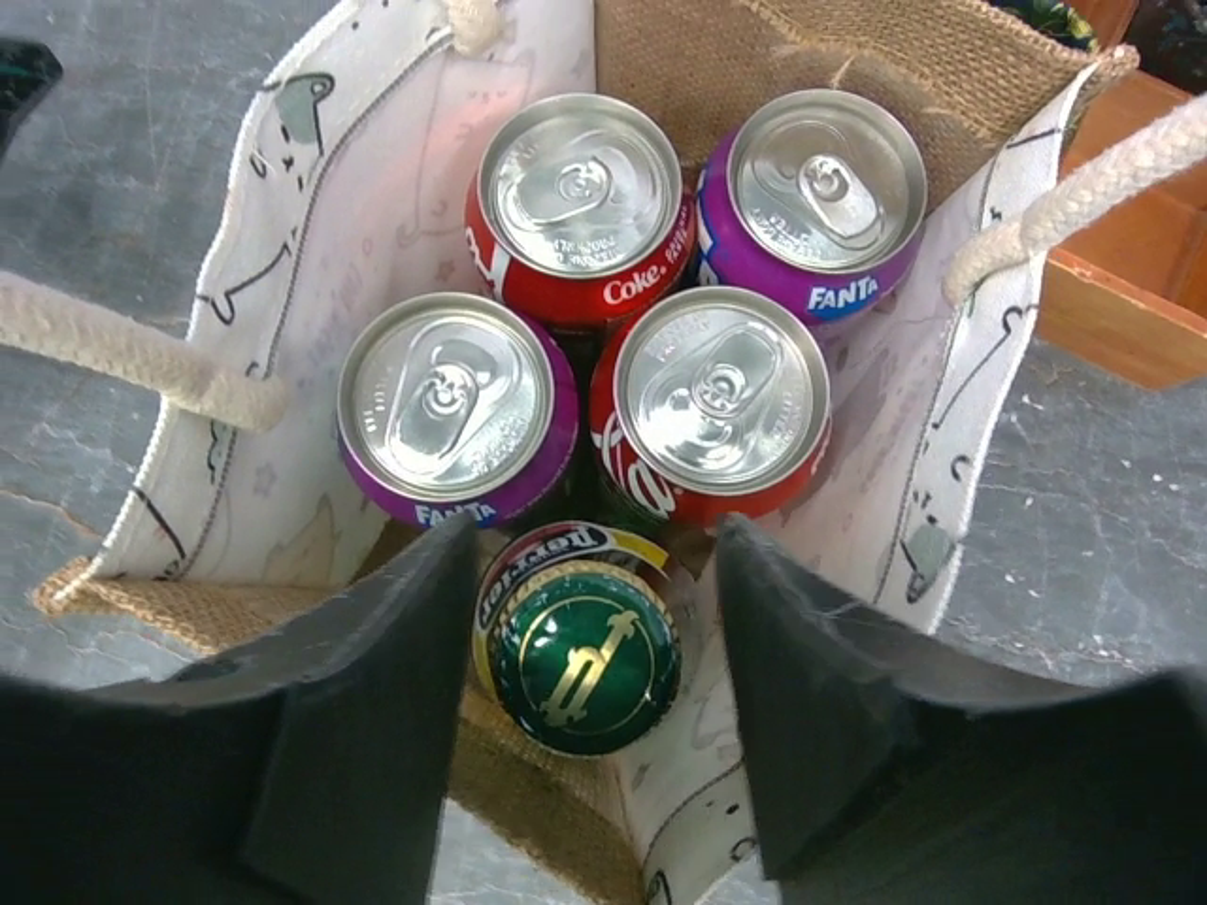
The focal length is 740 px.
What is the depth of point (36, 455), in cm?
29.2
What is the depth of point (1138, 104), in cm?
28.7
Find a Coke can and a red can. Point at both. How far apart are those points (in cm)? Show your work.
Coke can: pixel (710, 394), depth ~ 18.2 cm
Red can: pixel (579, 215), depth ~ 19.2 cm
Gap across the image ~ 5.8 cm
Depth gap = 19.2 - 18.2 = 1.0 cm
Distance = sqrt(gap across the image**2 + depth gap**2) = sqrt(5.8**2 + 1.0**2) = 5.9 cm
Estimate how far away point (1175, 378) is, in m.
0.287
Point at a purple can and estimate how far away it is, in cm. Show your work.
Location: (459, 400)
Edges: (338, 410), (578, 410)
Size in the image = 578 - 338 = 240 px
Physical size ~ 5.9 cm
Depth = focal length * physical size / size in the image = 740 * 5.9 / 240 = 18.2 cm
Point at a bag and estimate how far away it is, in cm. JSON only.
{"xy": [246, 519], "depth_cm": 17.1}
